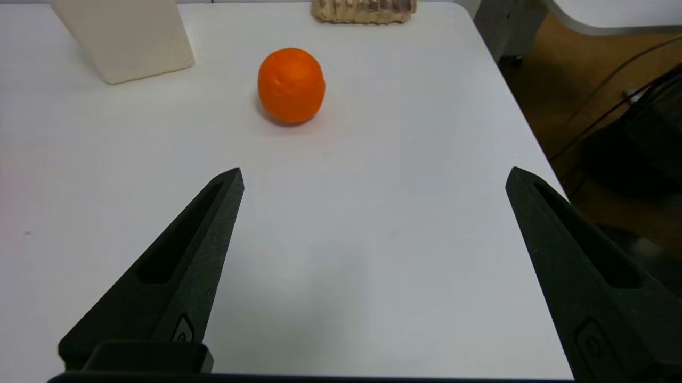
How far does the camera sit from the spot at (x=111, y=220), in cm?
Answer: I'd estimate 33.0 cm.
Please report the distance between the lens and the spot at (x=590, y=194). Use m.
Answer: 1.323 m from the camera.
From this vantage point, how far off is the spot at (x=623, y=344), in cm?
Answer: The depth is 6.5 cm.
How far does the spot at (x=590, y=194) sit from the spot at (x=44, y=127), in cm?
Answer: Looks like 159.6 cm.
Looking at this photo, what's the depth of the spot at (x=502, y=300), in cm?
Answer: I'd estimate 30.8 cm.
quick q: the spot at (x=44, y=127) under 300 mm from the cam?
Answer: No
